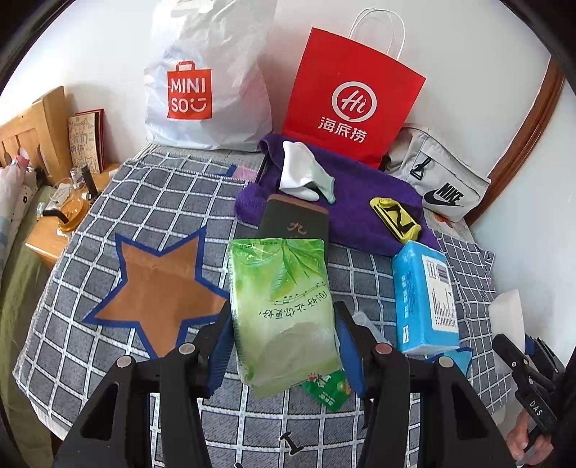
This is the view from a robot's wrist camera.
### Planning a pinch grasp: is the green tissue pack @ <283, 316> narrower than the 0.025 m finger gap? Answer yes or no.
no

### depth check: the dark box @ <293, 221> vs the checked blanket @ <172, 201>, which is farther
the checked blanket

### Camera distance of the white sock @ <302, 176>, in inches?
13 in

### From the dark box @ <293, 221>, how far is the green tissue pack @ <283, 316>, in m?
0.16 m

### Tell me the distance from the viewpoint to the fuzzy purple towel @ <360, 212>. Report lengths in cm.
38 cm

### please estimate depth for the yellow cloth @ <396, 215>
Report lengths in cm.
38 cm

